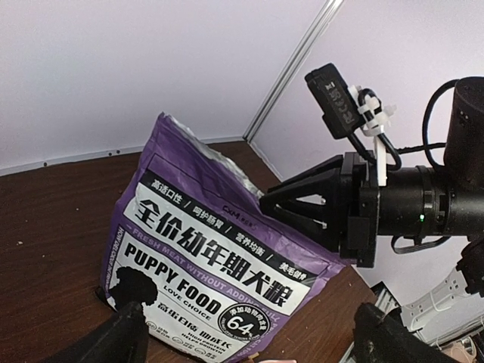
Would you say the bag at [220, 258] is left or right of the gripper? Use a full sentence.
For alignment with the bag at [220, 258], the direction of travel is left.
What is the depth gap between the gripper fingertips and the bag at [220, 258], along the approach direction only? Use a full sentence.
Moving straight along its axis, the tool tip reaches the level of the bag at [220, 258] after 14.0 cm.
